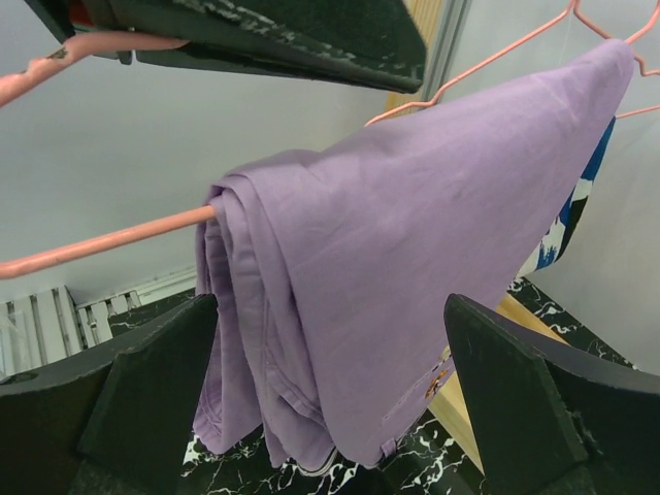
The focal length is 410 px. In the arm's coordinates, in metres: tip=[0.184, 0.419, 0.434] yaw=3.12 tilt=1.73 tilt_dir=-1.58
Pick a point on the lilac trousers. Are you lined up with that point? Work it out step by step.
Lilac trousers: pixel (413, 227)
Spot straight below the gripper: (329, 304)
Offset right in the image ≈ 0.031 m
Offset up in the image ≈ 0.026 m
Image right, in the arm's axes = (cos(yaw), sin(yaw)) = (cos(3.12), sin(3.12)) = (-1.000, 0.022)
Image up, in the arm's axes = (-sin(yaw), cos(yaw)) = (-0.022, -1.000)
Move = offset right × image right + offset up × image up = 0.031 × (-1.000, 0.022) + 0.026 × (-0.022, -1.000) = (-0.032, -0.025) m
Goal = tip + move = (0.184, 0.419) + (-0.032, -0.025) = (0.152, 0.394) m
Length of the move = √((-0.032)² + (-0.025)²) = 0.041 m
Lined up (within 0.02 m)? 0.041 ≥ 0.02, so no
